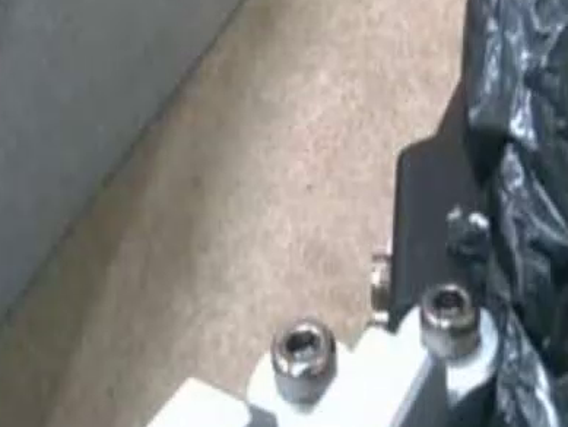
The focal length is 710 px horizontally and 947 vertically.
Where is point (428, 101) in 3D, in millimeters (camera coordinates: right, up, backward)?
(115, 66, -552)

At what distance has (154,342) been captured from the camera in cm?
51.7

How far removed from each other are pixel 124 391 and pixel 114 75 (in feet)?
0.657

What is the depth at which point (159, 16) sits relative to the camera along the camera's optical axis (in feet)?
2.035

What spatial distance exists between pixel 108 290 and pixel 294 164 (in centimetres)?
15.0

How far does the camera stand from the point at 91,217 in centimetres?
59.5

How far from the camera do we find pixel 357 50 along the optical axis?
599mm

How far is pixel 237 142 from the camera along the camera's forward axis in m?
0.593

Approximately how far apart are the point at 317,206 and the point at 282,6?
19.2 centimetres

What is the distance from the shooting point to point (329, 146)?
0.557 meters

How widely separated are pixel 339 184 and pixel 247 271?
0.270 ft

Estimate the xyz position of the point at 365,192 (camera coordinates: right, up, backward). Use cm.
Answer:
(6.2, 1.2, -52.8)

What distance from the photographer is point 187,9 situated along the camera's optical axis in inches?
25.25

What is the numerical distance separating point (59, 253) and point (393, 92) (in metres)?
0.276

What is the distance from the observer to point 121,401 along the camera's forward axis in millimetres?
504

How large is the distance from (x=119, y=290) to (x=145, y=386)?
69 millimetres

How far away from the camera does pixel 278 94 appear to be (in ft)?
1.980

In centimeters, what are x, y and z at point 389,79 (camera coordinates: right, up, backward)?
(8.6, 8.2, -57.2)
